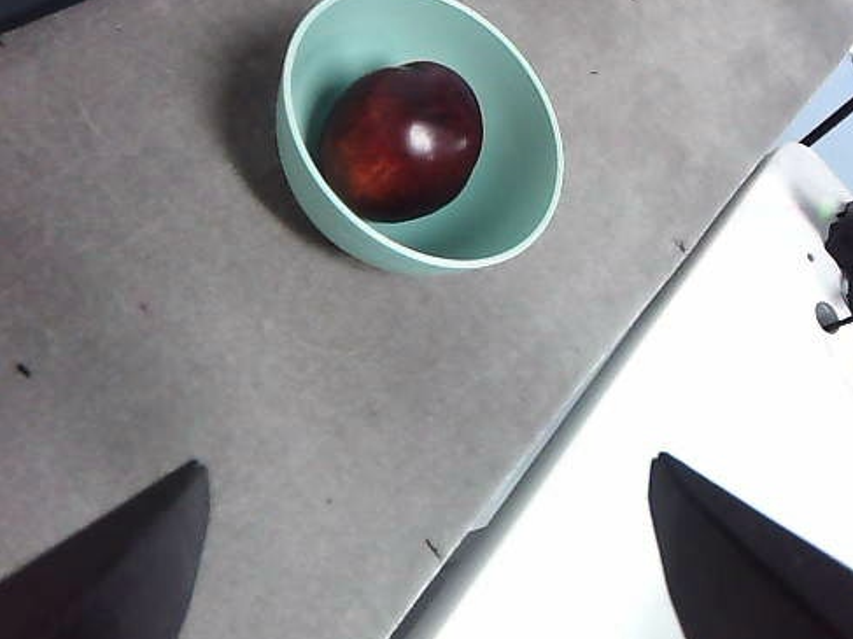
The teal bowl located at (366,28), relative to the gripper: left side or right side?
left

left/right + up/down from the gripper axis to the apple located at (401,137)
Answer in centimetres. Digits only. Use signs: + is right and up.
-1.2, 2.0

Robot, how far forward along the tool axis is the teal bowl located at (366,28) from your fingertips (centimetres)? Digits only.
24.2

